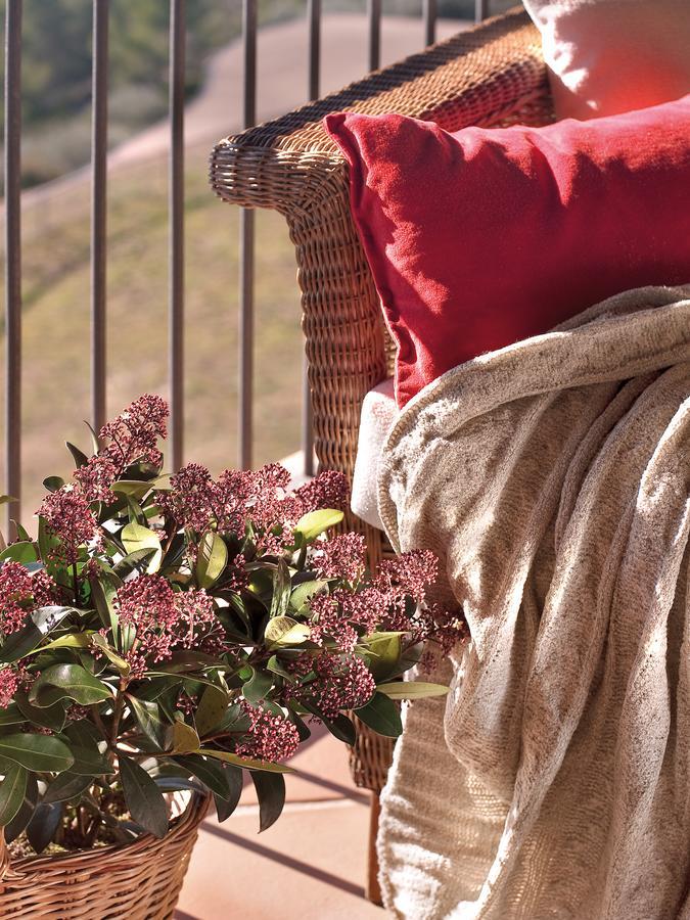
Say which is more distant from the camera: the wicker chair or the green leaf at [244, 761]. the wicker chair
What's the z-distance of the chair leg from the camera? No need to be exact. 5 ft
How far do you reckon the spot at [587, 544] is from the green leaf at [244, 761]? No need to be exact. 1 ft
